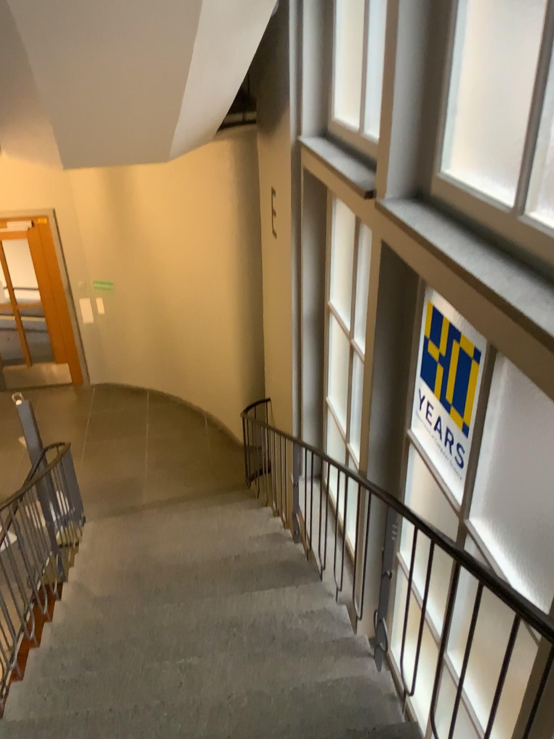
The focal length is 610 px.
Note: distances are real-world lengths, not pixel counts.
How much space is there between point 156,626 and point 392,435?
1560 mm

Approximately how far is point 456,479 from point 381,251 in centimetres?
106

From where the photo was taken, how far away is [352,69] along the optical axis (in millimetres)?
3434

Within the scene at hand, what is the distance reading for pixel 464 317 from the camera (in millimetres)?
2012

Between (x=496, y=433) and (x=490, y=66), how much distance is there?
136cm

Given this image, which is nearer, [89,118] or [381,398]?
[381,398]

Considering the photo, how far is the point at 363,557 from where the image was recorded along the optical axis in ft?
11.7

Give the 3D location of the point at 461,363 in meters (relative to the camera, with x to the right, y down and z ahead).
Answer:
(0.73, 0.01, 2.38)

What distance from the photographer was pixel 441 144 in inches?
96.0

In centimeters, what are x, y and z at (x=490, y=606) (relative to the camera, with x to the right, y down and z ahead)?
(67, 76, 190)

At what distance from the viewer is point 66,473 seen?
16.1 feet

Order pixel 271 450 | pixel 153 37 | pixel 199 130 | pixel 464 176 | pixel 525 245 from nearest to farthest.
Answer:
1. pixel 525 245
2. pixel 464 176
3. pixel 153 37
4. pixel 199 130
5. pixel 271 450

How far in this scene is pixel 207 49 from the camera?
3.11 meters

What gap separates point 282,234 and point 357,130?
52.1 inches

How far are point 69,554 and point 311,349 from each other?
92.0 inches

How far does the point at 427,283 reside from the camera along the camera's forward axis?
231 centimetres

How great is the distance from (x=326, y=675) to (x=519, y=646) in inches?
42.8

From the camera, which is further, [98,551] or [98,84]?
[98,551]

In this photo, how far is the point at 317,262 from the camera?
4.51 meters

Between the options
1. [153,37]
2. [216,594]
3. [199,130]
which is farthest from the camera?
[199,130]

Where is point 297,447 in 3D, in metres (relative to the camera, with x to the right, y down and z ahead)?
(0.16, 0.63, 4.46)

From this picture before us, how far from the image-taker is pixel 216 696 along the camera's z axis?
8.05ft

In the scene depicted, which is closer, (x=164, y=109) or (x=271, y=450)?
(x=164, y=109)
